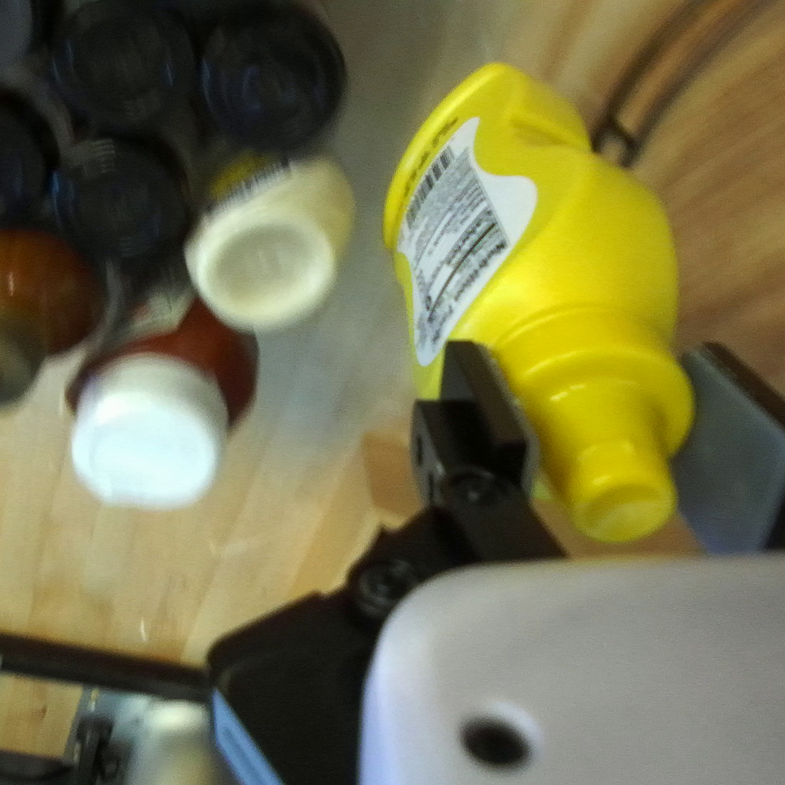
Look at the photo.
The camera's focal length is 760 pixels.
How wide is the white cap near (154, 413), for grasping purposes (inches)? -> approximately 2.0 inches
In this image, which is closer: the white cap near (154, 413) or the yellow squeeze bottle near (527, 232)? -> the yellow squeeze bottle
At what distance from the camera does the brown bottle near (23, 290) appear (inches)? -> approximately 10.0 inches
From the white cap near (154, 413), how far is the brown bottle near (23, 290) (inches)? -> approximately 2.4 inches
